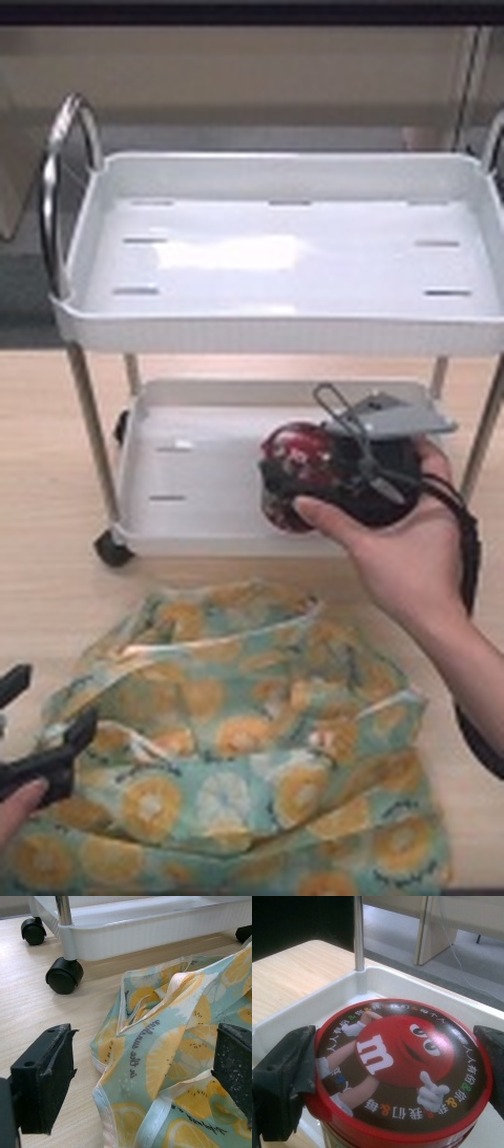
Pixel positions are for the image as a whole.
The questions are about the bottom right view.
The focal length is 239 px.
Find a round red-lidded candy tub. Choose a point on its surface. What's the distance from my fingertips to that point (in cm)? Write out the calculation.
Where the fingertips would meet: pixel (390, 1037), depth ≈ 11.2 cm
Round red-lidded candy tub: pixel (402, 1068), depth ≈ 7.8 cm
Forward = object depth - fingertip depth = 7.8 - 11.2 = -3.4 cm
Right of the fingertips ≈ 0.1 cm
Down from the fingertips ≈ 0.8 cm
Total distance = √(forward² + right² + down²) = √((-3.4)² + 0.1² + 0.8²) = 3.5 cm
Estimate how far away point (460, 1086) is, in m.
0.076
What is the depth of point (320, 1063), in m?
0.080
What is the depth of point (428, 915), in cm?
160.8
